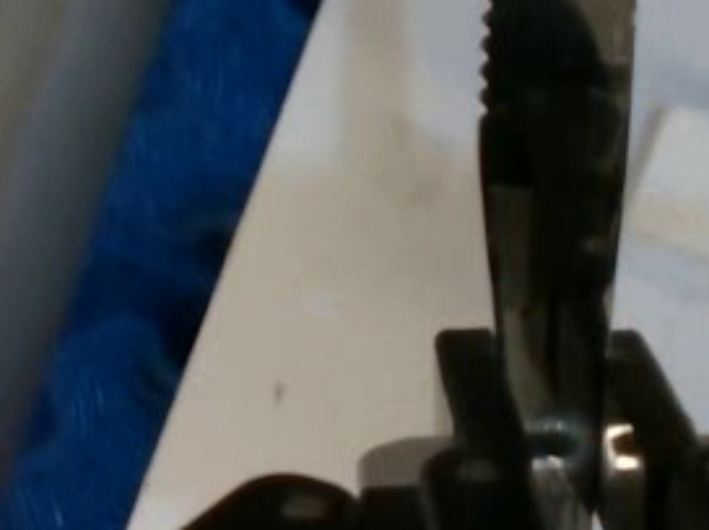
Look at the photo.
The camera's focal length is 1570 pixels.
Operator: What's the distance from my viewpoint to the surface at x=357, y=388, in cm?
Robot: 40.9 centimeters
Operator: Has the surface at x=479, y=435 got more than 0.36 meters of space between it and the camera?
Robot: nope
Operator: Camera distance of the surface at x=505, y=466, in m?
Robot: 0.144 meters
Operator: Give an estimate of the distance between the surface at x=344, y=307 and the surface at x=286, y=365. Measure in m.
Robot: 0.022 meters
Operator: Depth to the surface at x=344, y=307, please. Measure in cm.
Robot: 40.9 centimeters
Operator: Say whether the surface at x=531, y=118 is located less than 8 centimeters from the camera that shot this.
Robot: nope
